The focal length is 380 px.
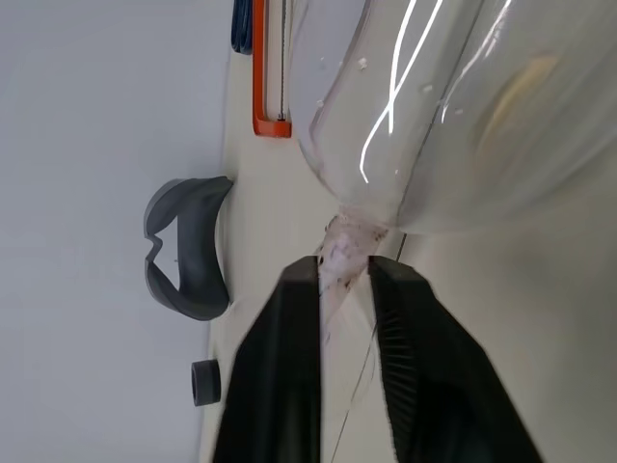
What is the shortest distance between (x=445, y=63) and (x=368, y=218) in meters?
0.043

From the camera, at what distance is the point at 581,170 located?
3.45 inches

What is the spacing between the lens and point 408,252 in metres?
0.122

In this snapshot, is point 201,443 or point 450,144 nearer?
point 450,144

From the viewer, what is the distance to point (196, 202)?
1.389ft

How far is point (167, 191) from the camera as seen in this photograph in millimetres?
394

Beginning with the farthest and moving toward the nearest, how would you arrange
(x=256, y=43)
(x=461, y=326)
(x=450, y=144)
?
1. (x=256, y=43)
2. (x=450, y=144)
3. (x=461, y=326)

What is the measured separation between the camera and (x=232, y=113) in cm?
44.3

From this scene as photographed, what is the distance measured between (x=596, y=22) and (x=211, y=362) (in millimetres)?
553

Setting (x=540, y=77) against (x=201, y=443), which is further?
(x=201, y=443)

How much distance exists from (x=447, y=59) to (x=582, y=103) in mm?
32

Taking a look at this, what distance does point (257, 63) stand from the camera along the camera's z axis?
11.98 inches

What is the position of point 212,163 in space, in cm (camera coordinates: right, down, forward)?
(-12.1, -8.9, 49.0)

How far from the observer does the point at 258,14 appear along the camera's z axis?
0.988ft

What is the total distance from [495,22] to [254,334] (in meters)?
0.082

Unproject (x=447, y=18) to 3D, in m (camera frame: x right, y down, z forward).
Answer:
(0.031, -0.047, 0.083)

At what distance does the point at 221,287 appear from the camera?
17.80 inches
